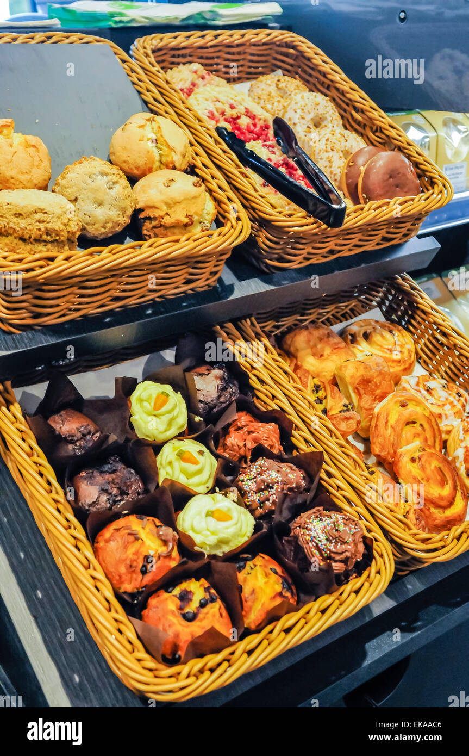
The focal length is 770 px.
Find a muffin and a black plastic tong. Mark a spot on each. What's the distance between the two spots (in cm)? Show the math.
Muffin: at (186, 615), depth ≈ 73.6 cm
Black plastic tong: at (288, 186), depth ≈ 90.6 cm
Gap in the image plane ≈ 46.3 cm
Depth gap = 90.6 − 73.6 = 17.0 cm
Distance = √(gap in the image plane² + depth gap²) = √(46.3² + 17.0²) = 49.3 cm
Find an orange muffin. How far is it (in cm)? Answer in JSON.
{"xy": [136, 551], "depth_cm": 76.0}
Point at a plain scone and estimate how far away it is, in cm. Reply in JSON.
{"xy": [173, 204], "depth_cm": 86.8}
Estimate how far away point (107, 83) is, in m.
0.991
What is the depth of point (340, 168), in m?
1.088
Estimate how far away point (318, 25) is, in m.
1.300
